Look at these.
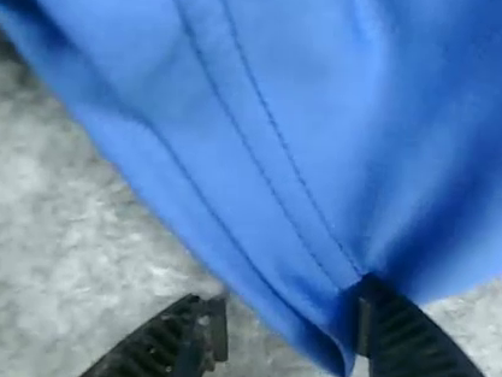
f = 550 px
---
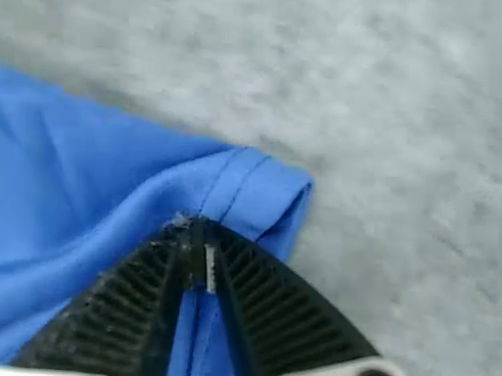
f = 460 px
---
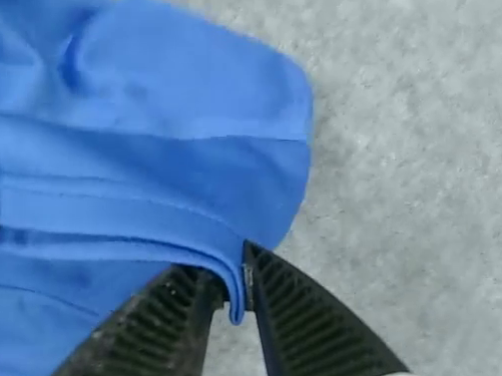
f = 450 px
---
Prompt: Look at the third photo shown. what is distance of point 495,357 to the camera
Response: around 13.2 inches

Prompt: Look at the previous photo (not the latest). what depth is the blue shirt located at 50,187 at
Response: around 4.4 inches

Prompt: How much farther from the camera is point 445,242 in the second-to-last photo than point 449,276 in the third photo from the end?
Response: 0.9 inches

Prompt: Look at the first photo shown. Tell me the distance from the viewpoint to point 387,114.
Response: around 3.9 inches

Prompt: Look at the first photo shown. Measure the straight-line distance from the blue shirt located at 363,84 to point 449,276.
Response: around 1.6 inches

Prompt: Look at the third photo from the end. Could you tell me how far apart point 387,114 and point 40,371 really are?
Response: around 3.6 inches

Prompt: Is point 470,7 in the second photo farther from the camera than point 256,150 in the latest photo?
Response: no

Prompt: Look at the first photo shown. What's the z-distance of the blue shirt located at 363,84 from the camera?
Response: around 3.8 inches

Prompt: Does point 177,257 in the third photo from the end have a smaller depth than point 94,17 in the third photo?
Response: yes

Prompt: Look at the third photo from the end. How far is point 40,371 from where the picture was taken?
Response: around 4.7 inches

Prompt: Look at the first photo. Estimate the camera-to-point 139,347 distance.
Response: around 4.0 inches

